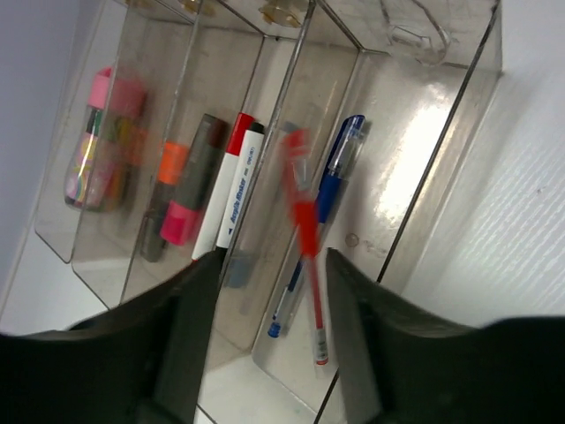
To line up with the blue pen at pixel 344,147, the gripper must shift right.
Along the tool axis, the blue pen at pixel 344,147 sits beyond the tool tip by 85 millimeters.
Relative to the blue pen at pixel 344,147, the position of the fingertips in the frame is lower.
